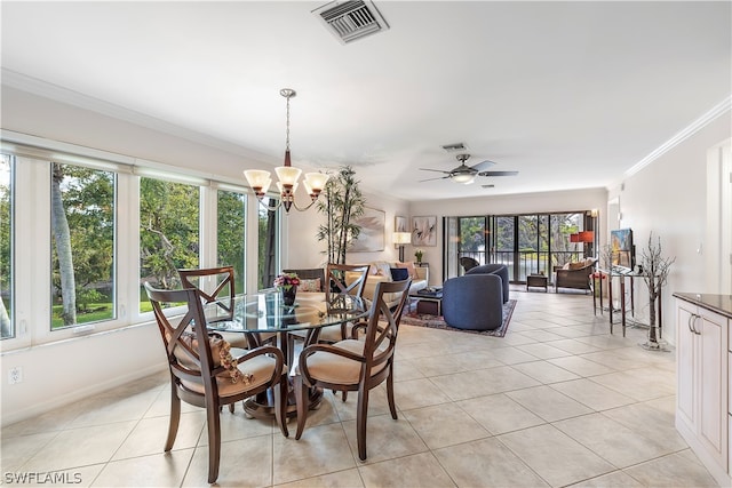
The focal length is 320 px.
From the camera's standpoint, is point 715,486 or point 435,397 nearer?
point 715,486

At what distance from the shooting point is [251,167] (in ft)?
14.2

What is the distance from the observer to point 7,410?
2244mm

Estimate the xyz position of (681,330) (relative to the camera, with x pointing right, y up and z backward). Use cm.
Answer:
(206, -57, -209)

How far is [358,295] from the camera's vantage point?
3209 mm

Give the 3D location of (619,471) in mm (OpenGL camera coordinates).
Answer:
(1395, -1254, -1759)

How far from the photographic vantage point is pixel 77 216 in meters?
2.72

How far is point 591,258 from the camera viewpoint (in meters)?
7.56

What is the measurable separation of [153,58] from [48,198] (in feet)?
4.76

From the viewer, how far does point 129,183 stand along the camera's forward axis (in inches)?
119

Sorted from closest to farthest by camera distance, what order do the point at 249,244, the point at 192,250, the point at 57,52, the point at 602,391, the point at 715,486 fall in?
1. the point at 715,486
2. the point at 57,52
3. the point at 602,391
4. the point at 192,250
5. the point at 249,244

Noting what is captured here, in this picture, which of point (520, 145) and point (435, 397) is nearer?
point (435, 397)

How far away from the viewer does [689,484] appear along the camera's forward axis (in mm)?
1670

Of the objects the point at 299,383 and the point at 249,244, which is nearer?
the point at 299,383

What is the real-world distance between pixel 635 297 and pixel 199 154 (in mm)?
6664

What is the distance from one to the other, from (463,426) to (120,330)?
3.02 metres

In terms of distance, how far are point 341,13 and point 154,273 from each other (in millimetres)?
3021

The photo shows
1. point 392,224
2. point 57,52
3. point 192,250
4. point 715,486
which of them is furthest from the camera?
point 392,224

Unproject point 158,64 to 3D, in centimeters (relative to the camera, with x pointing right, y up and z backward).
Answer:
(-142, 123, -218)

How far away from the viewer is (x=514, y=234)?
28.3 feet

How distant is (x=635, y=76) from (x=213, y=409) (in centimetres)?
359

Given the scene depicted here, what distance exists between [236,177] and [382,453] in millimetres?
3487

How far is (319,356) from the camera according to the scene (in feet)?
7.09
